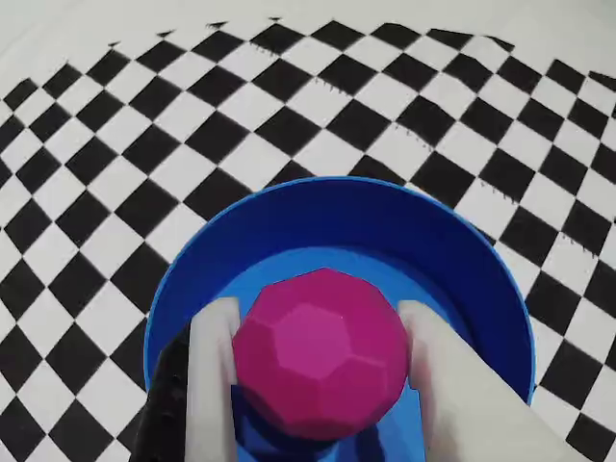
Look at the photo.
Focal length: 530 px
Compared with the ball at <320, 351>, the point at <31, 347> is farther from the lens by 0.06 meters.
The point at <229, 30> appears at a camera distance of 0.24 meters.
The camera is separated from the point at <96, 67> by 0.22 meters.
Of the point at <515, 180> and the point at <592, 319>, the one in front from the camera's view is the point at <592, 319>.
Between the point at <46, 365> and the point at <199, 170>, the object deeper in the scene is the point at <199, 170>.
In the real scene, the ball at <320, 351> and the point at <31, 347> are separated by 0.12 meters, point to point.
